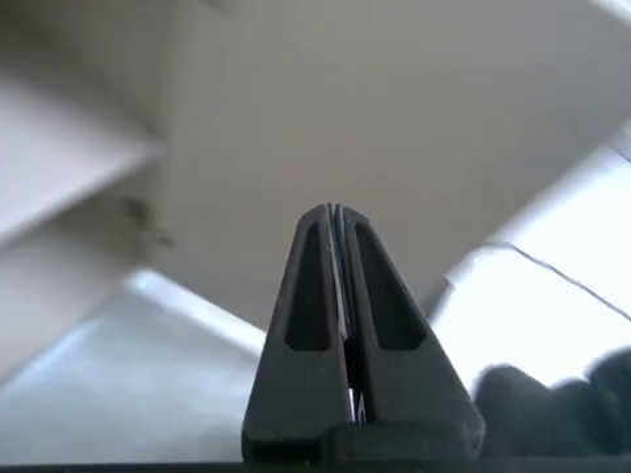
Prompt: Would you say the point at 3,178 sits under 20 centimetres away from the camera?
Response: No.

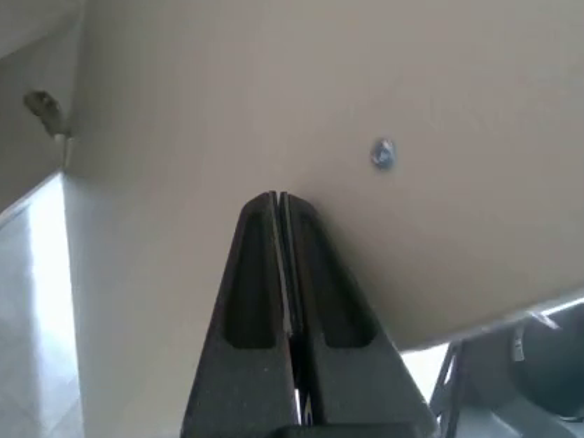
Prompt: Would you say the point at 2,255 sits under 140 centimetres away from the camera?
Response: Yes.

